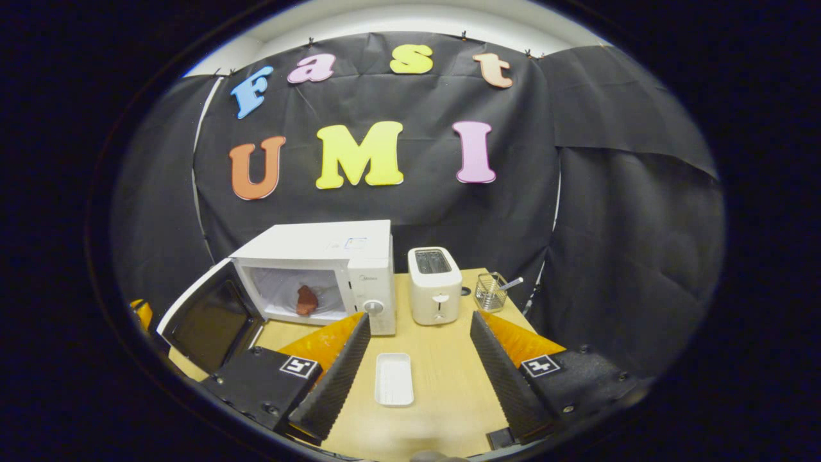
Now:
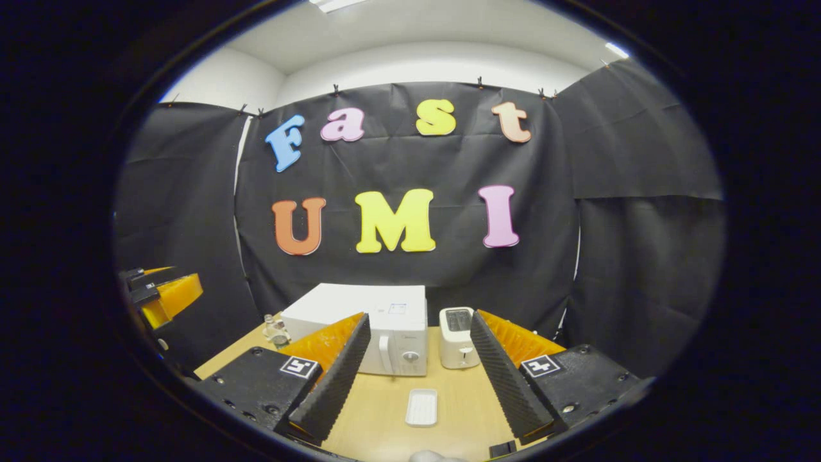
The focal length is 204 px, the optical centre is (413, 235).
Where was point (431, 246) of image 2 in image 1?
[398, 179]
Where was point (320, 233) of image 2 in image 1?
[278, 173]
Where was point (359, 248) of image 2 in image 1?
[319, 183]
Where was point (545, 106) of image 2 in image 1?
[530, 63]
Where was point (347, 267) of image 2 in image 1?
[306, 206]
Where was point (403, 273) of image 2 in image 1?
[367, 209]
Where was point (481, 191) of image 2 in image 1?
[456, 125]
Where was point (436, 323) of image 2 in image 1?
[405, 267]
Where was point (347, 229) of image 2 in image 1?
[307, 165]
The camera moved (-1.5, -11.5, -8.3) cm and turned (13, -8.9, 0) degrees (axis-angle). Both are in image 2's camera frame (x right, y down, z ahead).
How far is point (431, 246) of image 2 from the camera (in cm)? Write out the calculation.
Same point in image 1: (398, 179)
Lens distortion: too large to triangulate
Estimated depth ≈ 91.1 cm
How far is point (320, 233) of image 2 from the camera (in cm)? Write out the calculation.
Same point in image 1: (278, 173)
Lens distortion: too large to triangulate
Estimated depth ≈ 91.7 cm
